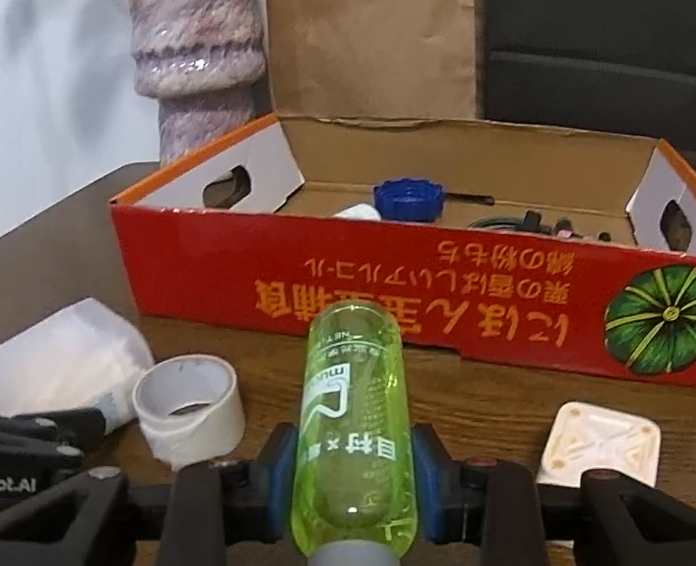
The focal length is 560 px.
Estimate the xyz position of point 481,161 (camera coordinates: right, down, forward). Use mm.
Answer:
(109, -99, 440)

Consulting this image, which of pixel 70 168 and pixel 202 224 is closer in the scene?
pixel 202 224

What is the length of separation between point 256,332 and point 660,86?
35.5cm

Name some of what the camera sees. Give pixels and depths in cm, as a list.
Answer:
- green plastic bottle [354, 424]: 12.8 cm
- blue cap [408, 199]: 41.3 cm
- white cube adapter [598, 442]: 16.9 cm
- red cardboard box [429, 288]: 25.2 cm

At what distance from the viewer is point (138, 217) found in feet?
0.926

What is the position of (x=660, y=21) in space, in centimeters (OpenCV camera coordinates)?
(24.0, -20.5, 34.9)

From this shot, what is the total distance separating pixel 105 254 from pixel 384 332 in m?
0.318

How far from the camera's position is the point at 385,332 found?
16.4 cm

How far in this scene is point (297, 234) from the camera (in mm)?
258

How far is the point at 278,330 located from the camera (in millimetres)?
293

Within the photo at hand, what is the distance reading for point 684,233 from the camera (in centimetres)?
29.1

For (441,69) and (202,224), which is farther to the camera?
(441,69)

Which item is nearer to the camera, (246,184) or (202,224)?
(202,224)

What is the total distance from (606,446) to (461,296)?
3.98 inches

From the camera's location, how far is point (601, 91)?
0.391 meters

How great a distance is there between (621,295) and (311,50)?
386 millimetres

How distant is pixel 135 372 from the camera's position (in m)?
0.222

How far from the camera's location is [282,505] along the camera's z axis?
0.099m
